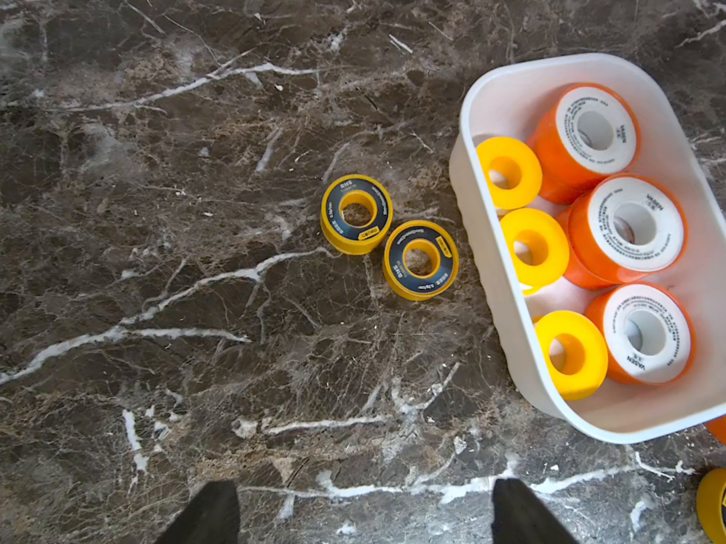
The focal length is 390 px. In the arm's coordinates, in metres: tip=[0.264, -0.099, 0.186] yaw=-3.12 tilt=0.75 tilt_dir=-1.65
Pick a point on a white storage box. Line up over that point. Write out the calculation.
White storage box: at (627, 412)
Where the gripper would land: (337, 431)
Gap right in the image ≈ 0.190 m
Gap up in the image ≈ 0.013 m
Image right, in the arm's axes = (cos(yaw), sin(yaw)) = (cos(-3.12), sin(-3.12)) = (-1.000, -0.022)
Image up, in the arm's axes = (-sin(yaw), cos(yaw)) = (0.022, -1.000)
Move = gap right · image right + gap up · image up = 0.190 · (-1.000, -0.022) + 0.013 · (0.022, -1.000) = (-0.190, -0.017) m
Target = tip + move = (0.264, -0.099) + (-0.190, -0.017) = (0.074, -0.116) m
Distance to move = √((-0.190)² + (-0.017)²) = 0.191 m
Lined up before moving (within 0.02 m)? 0.191 ≥ 0.02, so no
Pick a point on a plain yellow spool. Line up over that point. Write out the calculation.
Plain yellow spool: at (566, 327)
Where the gripper would land: (337, 431)
Gap right in the image ≈ 0.161 m
Gap up in the image ≈ 0.067 m
Image right, in the arm's axes = (cos(yaw), sin(yaw)) = (cos(-3.12), sin(-3.12)) = (-1.000, -0.022)
Image up, in the arm's axes = (-sin(yaw), cos(yaw)) = (0.022, -1.000)
Move = gap right · image right + gap up · image up = 0.161 · (-1.000, -0.022) + 0.067 · (0.022, -1.000) = (-0.160, -0.071) m
Target = tip + move = (0.264, -0.099) + (-0.160, -0.071) = (0.104, -0.170) m
Distance to move = √((-0.160)² + (-0.071)²) = 0.175 m
Lined up before moving (within 0.02 m)? 0.175 ≥ 0.02, so no
